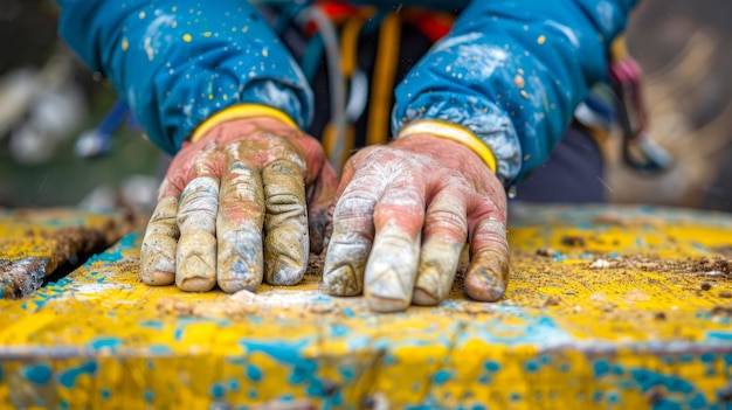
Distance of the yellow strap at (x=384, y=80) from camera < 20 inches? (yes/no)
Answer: no
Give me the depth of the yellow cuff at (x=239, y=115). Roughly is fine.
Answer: 26 inches
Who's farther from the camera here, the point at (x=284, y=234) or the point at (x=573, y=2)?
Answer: the point at (x=573, y=2)
